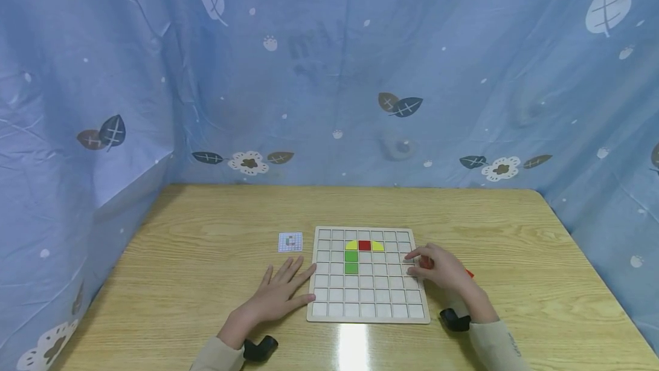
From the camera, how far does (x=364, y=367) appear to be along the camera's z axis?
44.8cm

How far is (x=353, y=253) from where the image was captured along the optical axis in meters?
0.593

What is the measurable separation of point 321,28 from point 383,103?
185 mm

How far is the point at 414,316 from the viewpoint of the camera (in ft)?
1.652

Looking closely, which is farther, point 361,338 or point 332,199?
point 332,199

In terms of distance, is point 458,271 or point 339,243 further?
point 339,243

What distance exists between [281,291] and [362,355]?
17.9 cm

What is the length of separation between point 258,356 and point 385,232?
35.4cm

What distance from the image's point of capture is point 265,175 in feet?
2.373

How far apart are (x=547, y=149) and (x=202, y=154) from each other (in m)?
0.806

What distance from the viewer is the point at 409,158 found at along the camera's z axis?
2.165 feet

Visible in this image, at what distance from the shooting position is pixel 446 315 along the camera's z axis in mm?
481

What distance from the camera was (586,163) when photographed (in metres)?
0.604

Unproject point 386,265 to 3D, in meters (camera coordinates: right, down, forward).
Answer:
(0.119, 0.183, 0.576)

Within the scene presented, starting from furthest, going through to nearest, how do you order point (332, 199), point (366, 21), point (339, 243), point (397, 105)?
point (332, 199) → point (339, 243) → point (397, 105) → point (366, 21)

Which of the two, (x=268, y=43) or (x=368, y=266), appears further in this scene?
(x=368, y=266)

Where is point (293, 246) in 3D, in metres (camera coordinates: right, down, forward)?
(-0.077, 0.147, 0.615)

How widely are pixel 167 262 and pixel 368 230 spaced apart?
426 mm

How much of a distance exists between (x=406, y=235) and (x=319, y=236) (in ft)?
0.645

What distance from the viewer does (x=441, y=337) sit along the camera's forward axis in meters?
0.476

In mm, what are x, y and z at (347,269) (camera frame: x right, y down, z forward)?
(37, 189, 569)

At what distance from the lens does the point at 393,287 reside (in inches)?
21.27

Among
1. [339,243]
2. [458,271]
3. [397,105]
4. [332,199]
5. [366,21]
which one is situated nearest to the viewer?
[366,21]
